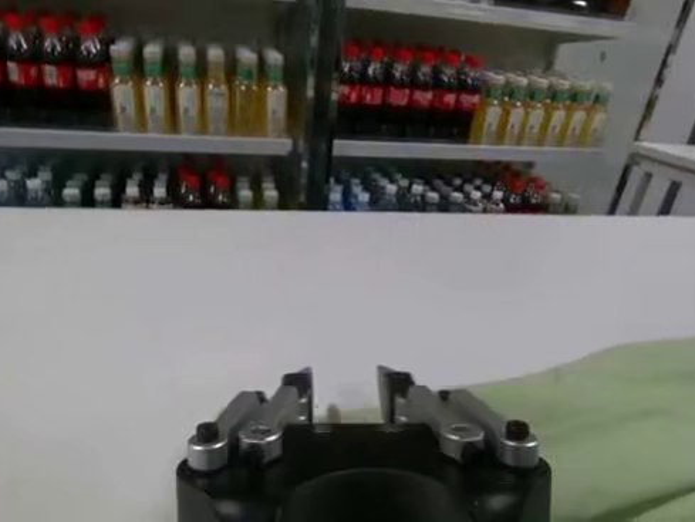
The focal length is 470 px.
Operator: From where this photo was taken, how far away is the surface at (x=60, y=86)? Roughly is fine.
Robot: 1036 millimetres
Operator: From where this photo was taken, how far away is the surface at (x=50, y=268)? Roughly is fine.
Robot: 377 millimetres
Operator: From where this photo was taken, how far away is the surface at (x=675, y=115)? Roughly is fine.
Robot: 2285 millimetres
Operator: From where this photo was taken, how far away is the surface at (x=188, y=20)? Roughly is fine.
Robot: 1312 millimetres
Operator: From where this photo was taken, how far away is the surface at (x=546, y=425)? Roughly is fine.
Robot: 284 millimetres
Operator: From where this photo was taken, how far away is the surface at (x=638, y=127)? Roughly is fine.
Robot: 1416 millimetres
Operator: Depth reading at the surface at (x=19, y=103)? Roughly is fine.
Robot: 1034 millimetres
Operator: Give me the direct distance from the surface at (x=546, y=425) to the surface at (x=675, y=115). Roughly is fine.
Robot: 2569 millimetres
